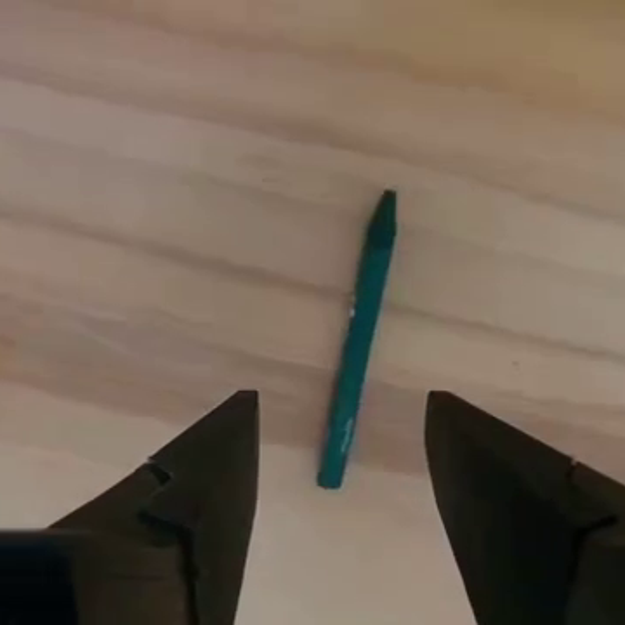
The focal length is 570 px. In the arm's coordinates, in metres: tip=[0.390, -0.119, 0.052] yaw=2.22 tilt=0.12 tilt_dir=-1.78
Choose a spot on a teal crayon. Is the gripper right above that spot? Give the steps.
Teal crayon: pixel (375, 261)
Spot straight below the gripper: (346, 331)
Error right in the picture ≈ 0.007 m
Error up in the picture ≈ 0.020 m
Picture right, in the arm's axes = (cos(yaw), sin(yaw)) = (cos(2.22), sin(2.22)) = (-0.605, 0.797)
Picture up, in the arm's axes = (-sin(yaw), cos(yaw)) = (-0.797, -0.605)
Move = error right * picture right + error up * picture up = 0.007 * (-0.605, 0.797) + 0.020 * (-0.797, -0.605) = (-0.020, -0.007) m
New position = tip + move = (0.390, -0.119) + (-0.020, -0.007) = (0.370, -0.126) m
Length of the move = sqrt((-0.020)^2 + (-0.007)^2) = 0.021 m
Lined up (within 0.02 m)? 0.021 >= 0.02, so no
